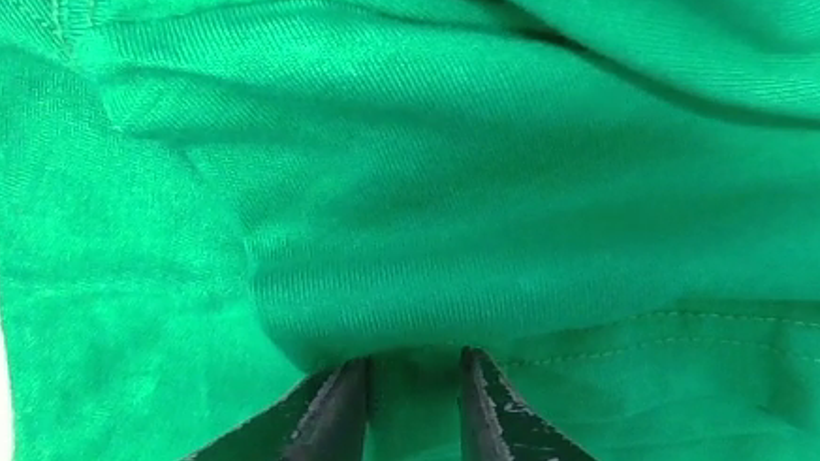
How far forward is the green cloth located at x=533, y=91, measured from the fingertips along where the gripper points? roughly 0.013 m
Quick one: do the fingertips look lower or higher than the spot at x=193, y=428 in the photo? higher
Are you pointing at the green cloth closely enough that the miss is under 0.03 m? no
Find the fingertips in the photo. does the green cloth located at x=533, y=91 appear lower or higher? higher
